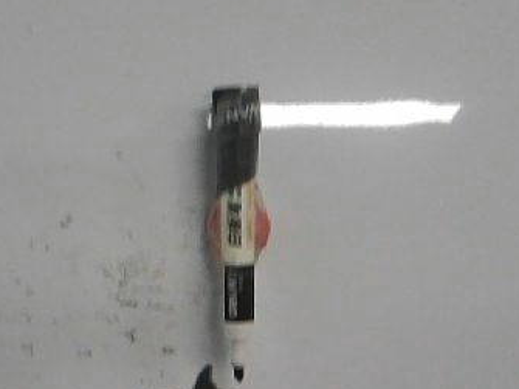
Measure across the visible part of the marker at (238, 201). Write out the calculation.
Real size ≈ 13.9 cm
Edge pixels: (238, 87), (238, 380)
Apparent size = 380 - 87 = 293 px
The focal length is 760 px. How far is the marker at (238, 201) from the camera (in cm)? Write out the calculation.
Depth = focal length · real size / apparent size = 760 · 13.9 / 293 = 36.1 cm
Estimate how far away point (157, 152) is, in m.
0.356
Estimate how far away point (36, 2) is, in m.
0.340
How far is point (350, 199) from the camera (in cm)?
36.6
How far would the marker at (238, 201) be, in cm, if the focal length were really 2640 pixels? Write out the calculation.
Depth = focal length · real size / apparent size = 2640 · 13.9 / 293 = 125.2 cm
